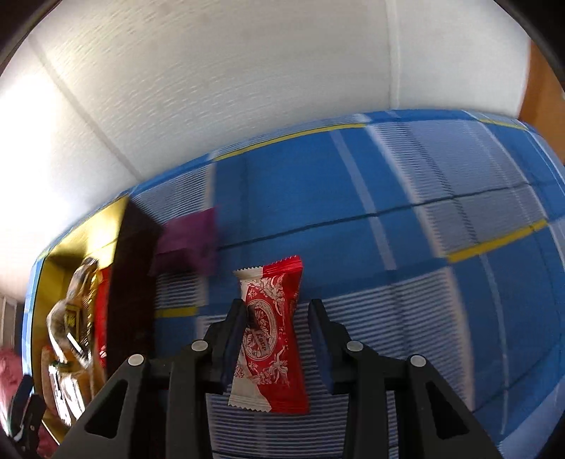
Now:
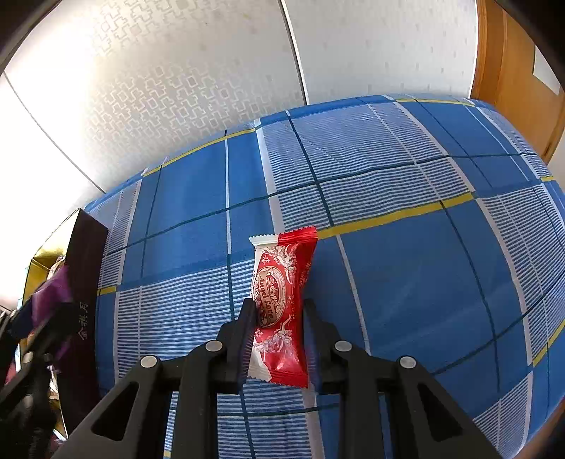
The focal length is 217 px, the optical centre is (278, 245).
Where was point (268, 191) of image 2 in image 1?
[410, 200]
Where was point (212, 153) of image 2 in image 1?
[320, 144]
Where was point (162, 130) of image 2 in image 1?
[237, 109]
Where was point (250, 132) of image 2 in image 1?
[358, 127]
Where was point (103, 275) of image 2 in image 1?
[167, 289]
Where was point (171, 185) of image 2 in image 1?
[270, 175]
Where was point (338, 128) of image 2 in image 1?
[448, 142]
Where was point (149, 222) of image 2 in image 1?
[246, 220]
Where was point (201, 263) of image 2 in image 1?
[354, 281]
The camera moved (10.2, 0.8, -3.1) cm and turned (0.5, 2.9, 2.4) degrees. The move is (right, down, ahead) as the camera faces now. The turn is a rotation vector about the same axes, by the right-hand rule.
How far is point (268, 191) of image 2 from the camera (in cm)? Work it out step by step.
Same point in image 1: (410, 200)
Lens distortion: too large to triangulate
Estimated depth ~ 17.6 cm
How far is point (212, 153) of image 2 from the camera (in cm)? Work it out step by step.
Same point in image 1: (320, 144)
Lens distortion: too large to triangulate
Estimated depth ~ 22.3 cm
